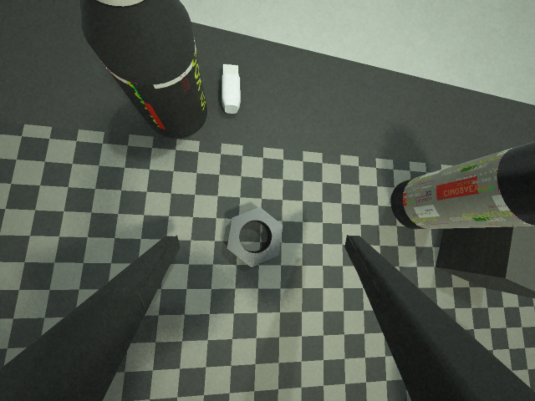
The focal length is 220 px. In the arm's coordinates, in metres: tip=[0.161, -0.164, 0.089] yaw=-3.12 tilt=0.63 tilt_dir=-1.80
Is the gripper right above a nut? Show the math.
Nut: pixel (272, 236)
Where the gripper would land, going straight down: (253, 239)
Offset right in the image ~ 0.012 m
Offset up in the image ~ 0.002 m
Image right, in the arm's axes = (cos(yaw), sin(yaw)) = (cos(-3.12), sin(-3.12)) = (-1.000, -0.022)
Image up, in the arm's axes = (-sin(yaw), cos(yaw)) = (0.022, -1.000)
Move = offset right * image right + offset up * image up = 0.012 * (-1.000, -0.022) + 0.002 * (0.022, -1.000) = (-0.012, -0.002) m
New position = tip + move = (0.161, -0.164) + (-0.012, -0.002) = (0.149, -0.166) m
Distance to move = sqrt((-0.012)**2 + (-0.002)**2) = 0.012 m
Lined up (within 0.02 m)? 0.012 < 0.02, so yes
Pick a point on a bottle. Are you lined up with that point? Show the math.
Bottle: pixel (150, 59)
Where the gripper would land, going straight down: (253, 239)
Offset right in the image ~ -0.059 m
Offset up in the image ~ 0.087 m
Image right, in the arm's axes = (cos(yaw), sin(yaw)) = (cos(-3.12), sin(-3.12)) = (-1.000, -0.022)
Image up, in the arm's axes = (-sin(yaw), cos(yaw)) = (0.022, -1.000)
Move = offset right * image right + offset up * image up = -0.059 * (-1.000, -0.022) + 0.087 * (0.022, -1.000) = (0.061, -0.086) m
New position = tip + move = (0.161, -0.164) + (0.061, -0.086) = (0.222, -0.250) m
Distance to move = sqrt(0.061**2 + (-0.086)**2) = 0.105 m
Lined up (within 0.02 m)? 0.105 >= 0.02, so no
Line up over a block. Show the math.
Block: pixel (491, 257)
Where the gripper would land, going straight down: (253, 239)
Offset right in the image ~ 0.176 m
Offset up in the image ~ -0.015 m
Image right, in the arm's axes = (cos(yaw), sin(yaw)) = (cos(-3.12), sin(-3.12)) = (-1.000, -0.022)
Image up, in the arm's axes = (-sin(yaw), cos(yaw)) = (0.022, -1.000)
Move = offset right * image right + offset up * image up = 0.176 * (-1.000, -0.022) + (-0.015) * (0.022, -1.000) = (-0.176, 0.011) m
New position = tip + move = (0.161, -0.164) + (-0.176, 0.011) = (-0.015, -0.153) m
Distance to move = sqrt((-0.176)**2 + 0.011**2) = 0.176 m
Already lined up (within 0.02 m)? 0.176 >= 0.02, so no
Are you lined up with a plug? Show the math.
Plug: pixel (231, 88)
Where the gripper would land, going straight down: (253, 239)
Offset right in the image ~ -0.021 m
Offset up in the image ~ 0.121 m
Image right, in the arm's axes = (cos(yaw), sin(yaw)) = (cos(-3.12), sin(-3.12)) = (-1.000, -0.022)
Image up, in the arm's axes = (-sin(yaw), cos(yaw)) = (0.022, -1.000)
Move = offset right * image right + offset up * image up = -0.021 * (-1.000, -0.022) + 0.121 * (0.022, -1.000) = (0.024, -0.121) m
New position = tip + move = (0.161, -0.164) + (0.024, -0.121) = (0.185, -0.285) m
Distance to move = sqrt(0.024**2 + (-0.121)**2) = 0.123 m
Lined up (within 0.02 m)? 0.123 >= 0.02, so no
